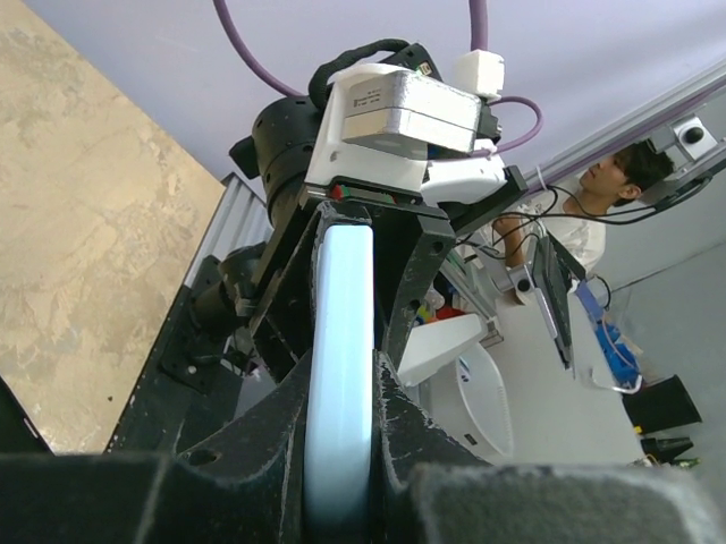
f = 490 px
The camera is separated from pixel (246,360) by 65.4 centimetres.
Pixel (314,190) sits 21.8 centimetres from the camera.
Seen from the camera, of pixel (222,206) and pixel (98,111) the further one is pixel (222,206).
In this image, the depth of pixel (664,53) is roughly 66.8 centimetres.
Measured in 3D, the distance from pixel (98,111) to pixel (69,246) is 22.8 centimetres.
